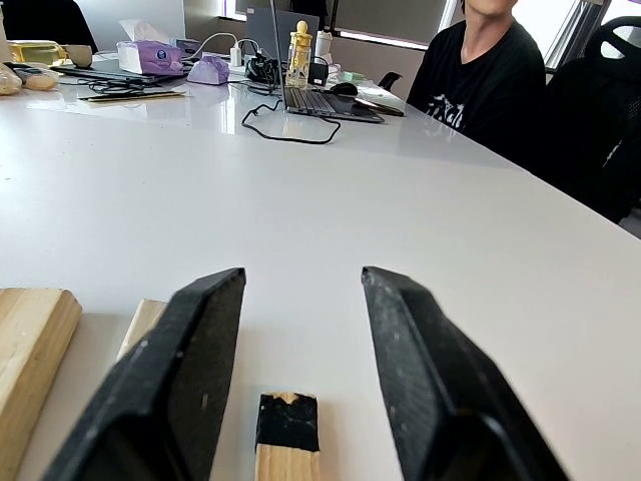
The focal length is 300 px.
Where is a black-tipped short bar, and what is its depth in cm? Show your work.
Pixel: (286, 442)
Edges: (256, 436), (317, 436)
Size in the image = 317 - 256 = 61 px
Actual size ≈ 2.2 cm
Distance = focal length × actual size / size in the image = 300 × 2.2 / 61 = 10.8 cm
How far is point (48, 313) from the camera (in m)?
0.126
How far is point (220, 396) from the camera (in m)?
0.080
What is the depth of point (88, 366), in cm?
13.5
